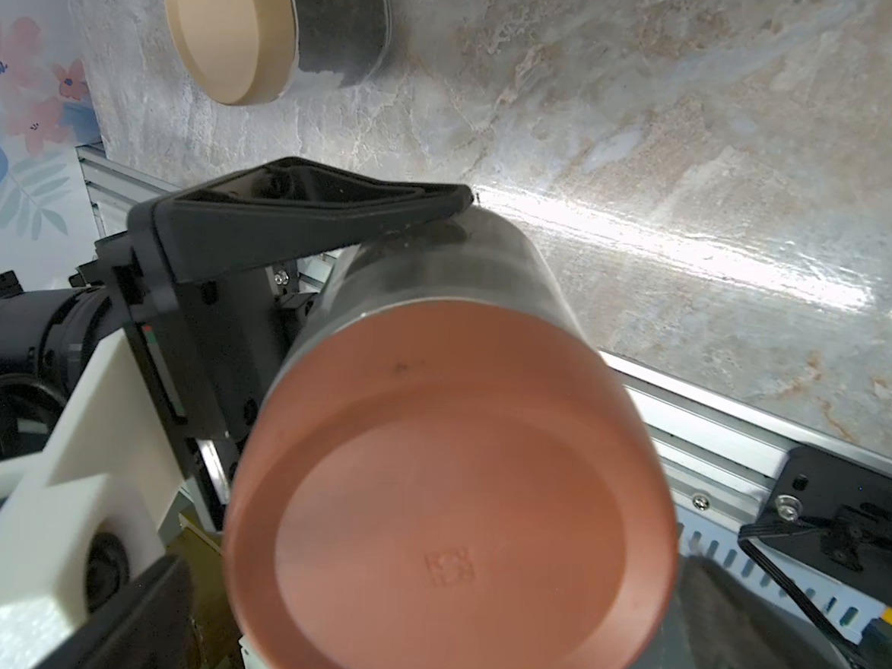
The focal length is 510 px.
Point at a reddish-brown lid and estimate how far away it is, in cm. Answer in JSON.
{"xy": [452, 545], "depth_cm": 8.3}
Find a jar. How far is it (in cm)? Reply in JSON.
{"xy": [279, 19], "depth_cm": 26.6}
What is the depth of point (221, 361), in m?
0.156
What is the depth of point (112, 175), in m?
0.651
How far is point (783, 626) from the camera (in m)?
0.072
